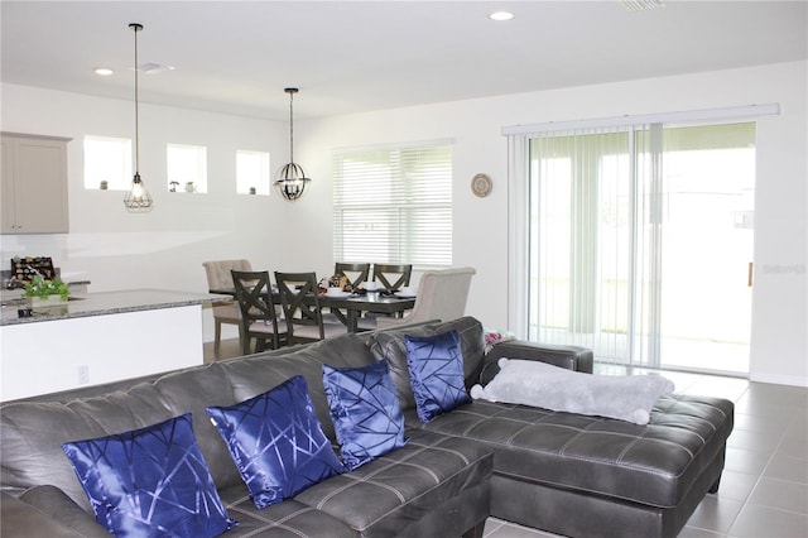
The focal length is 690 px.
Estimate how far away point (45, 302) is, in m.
4.46
